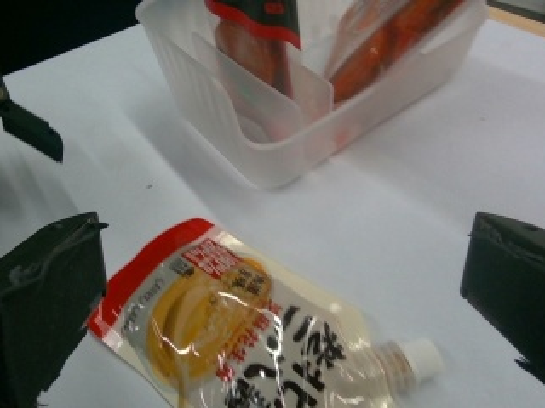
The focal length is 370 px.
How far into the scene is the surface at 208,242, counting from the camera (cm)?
Approximately 23 centimeters.

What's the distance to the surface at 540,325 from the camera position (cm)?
Approximately 7 centimeters.

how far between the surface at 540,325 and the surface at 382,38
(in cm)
Approximately 21 centimeters.

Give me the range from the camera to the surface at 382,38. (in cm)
Approximately 24 centimeters.

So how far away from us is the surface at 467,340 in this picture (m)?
Approximately 0.19 meters.

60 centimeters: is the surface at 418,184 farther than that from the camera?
No.

